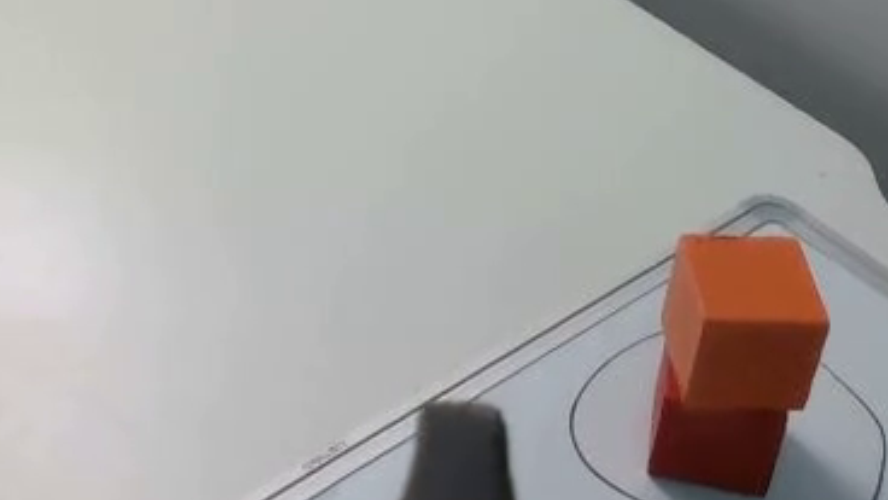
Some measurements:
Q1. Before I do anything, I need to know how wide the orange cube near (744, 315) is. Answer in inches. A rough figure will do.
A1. Approximately 3 in

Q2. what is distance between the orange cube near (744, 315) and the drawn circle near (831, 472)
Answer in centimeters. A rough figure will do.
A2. Approximately 12 cm

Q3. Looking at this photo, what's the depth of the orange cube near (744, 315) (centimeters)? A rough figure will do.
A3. Approximately 56 cm

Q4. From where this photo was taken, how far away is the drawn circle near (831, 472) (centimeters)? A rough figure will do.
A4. Approximately 63 cm

